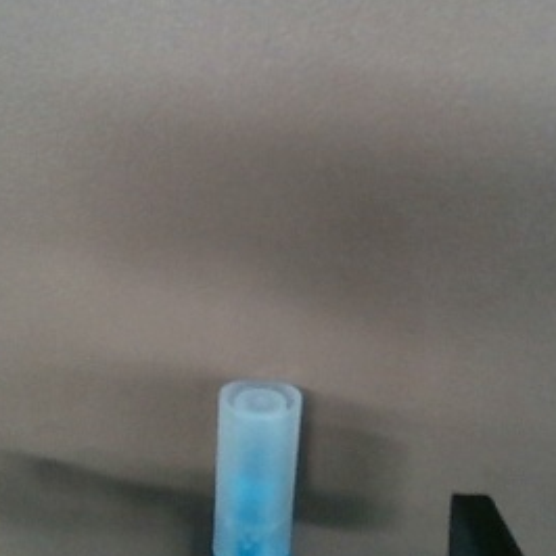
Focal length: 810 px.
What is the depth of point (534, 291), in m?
0.151
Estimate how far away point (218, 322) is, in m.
0.153
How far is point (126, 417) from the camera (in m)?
0.159
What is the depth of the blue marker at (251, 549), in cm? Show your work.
Real size: about 1.5 cm
Opposite edges: (213, 548), (288, 551)
Size in pixels = sqrt((288 - 213)^2 + (551 - 548)^2) = 75 px
Distance = focal length * real size / size in pixels = 810 * 1.5 / 75 = 16.2 cm
